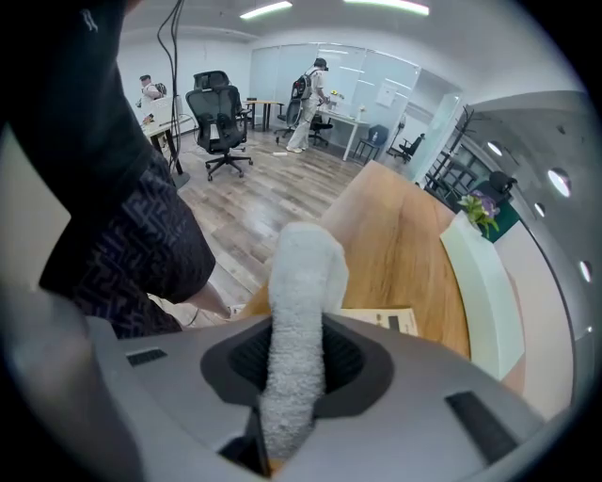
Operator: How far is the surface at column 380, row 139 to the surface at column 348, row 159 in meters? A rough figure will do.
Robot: 0.9 m
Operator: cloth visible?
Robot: yes
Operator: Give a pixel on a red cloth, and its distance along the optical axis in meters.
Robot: I don't see the red cloth anywhere in the frame.
